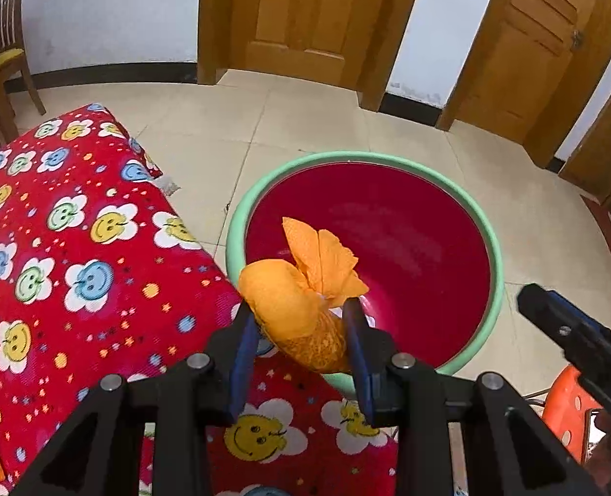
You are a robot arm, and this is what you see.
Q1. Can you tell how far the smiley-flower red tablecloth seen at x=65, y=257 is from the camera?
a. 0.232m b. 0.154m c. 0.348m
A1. b

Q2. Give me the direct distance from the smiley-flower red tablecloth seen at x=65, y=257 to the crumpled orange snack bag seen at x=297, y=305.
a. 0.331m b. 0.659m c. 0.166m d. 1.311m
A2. c

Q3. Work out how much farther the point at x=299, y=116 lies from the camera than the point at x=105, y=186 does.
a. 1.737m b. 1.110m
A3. b

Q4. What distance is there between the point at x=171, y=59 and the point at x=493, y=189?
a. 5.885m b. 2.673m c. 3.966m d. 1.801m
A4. d

